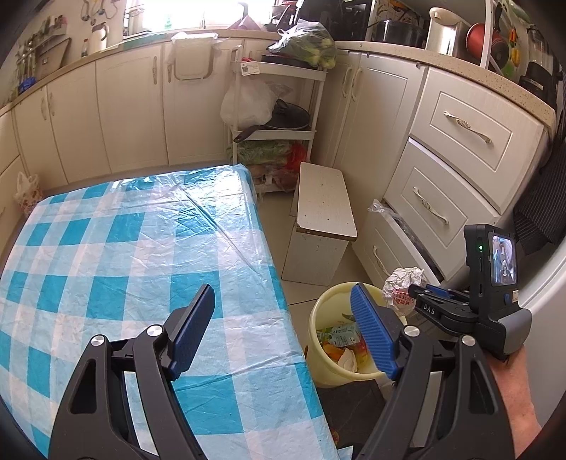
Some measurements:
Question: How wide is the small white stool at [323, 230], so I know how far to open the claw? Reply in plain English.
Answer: The physical width of the small white stool at [323, 230] comes out to 0.17 m.

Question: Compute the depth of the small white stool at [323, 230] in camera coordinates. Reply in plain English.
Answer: The small white stool at [323, 230] appears at a camera distance of 0.56 m.

